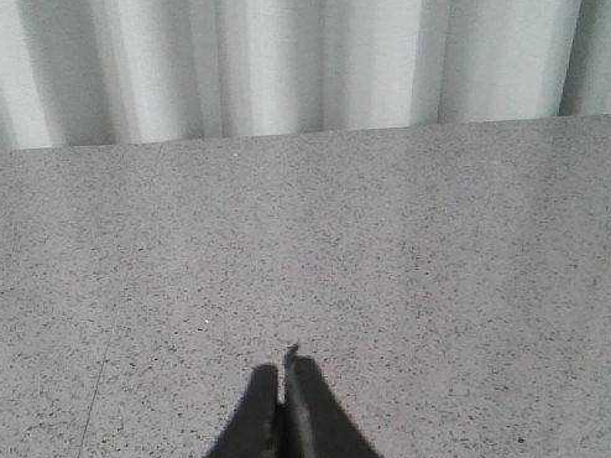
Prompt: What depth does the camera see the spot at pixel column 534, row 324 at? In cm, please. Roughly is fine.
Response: 41 cm

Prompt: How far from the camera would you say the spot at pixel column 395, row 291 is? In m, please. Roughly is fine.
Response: 0.44 m

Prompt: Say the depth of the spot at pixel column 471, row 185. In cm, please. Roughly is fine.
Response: 57 cm

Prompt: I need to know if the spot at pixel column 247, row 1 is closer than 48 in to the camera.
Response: yes

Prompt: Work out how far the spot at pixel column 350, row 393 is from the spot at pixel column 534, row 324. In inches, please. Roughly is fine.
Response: 5 in

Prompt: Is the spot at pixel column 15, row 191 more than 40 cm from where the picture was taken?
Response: yes

